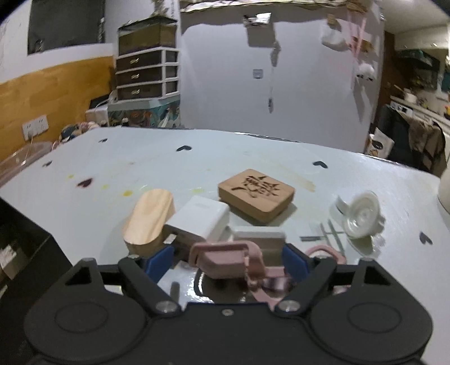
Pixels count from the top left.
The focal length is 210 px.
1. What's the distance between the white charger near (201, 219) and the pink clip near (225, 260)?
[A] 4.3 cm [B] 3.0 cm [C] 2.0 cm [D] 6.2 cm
[D]
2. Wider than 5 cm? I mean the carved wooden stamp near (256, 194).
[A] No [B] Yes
[B]
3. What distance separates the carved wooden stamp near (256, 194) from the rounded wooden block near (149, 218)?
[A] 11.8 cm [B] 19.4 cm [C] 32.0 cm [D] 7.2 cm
[A]
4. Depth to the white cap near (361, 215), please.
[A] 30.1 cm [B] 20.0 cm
[B]
